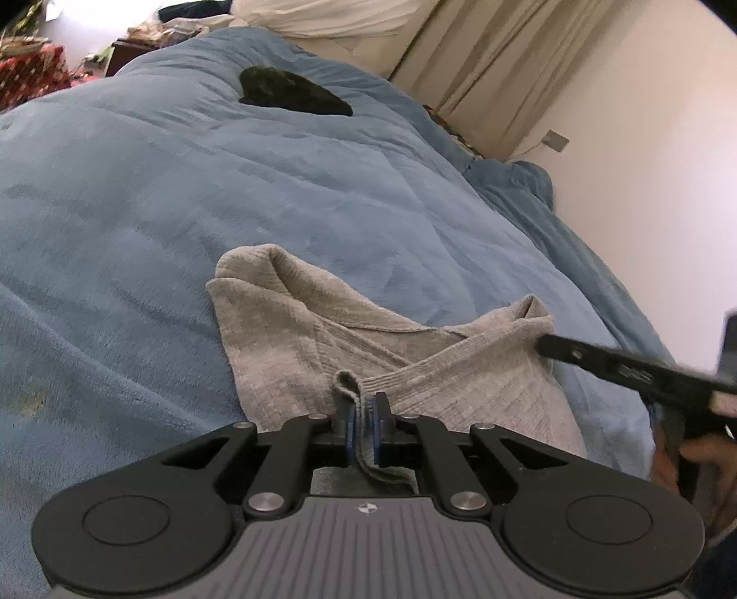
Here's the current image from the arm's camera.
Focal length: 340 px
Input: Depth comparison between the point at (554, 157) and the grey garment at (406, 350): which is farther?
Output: the point at (554, 157)
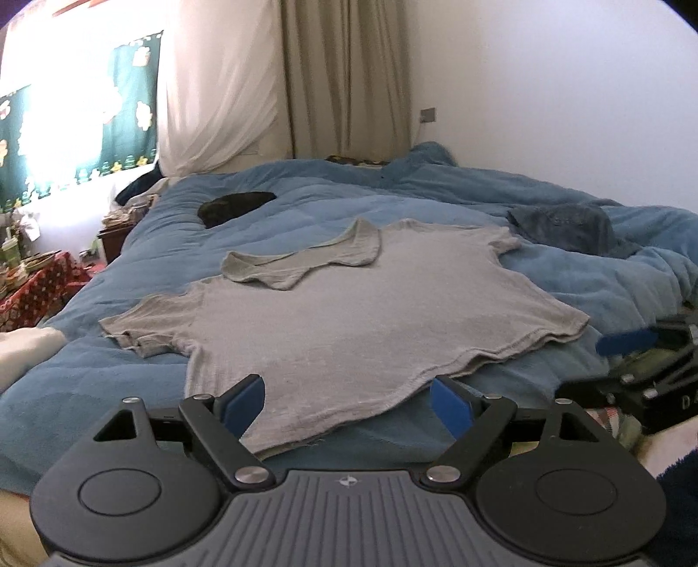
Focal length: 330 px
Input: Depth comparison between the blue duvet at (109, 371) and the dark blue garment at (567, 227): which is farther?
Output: the dark blue garment
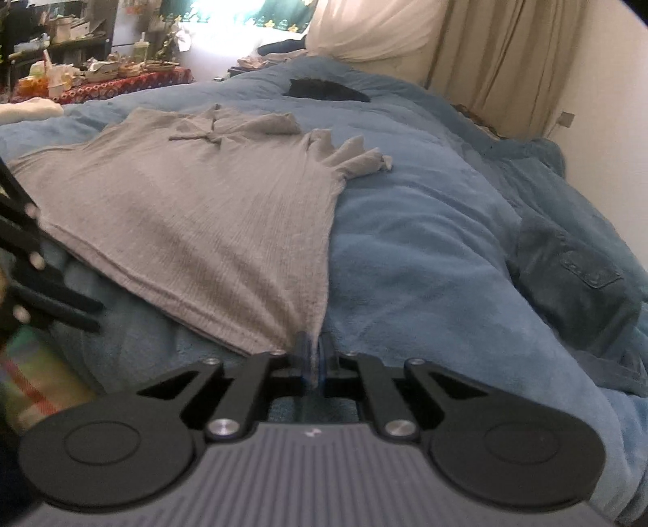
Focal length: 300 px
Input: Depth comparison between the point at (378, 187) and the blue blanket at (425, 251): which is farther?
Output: the point at (378, 187)
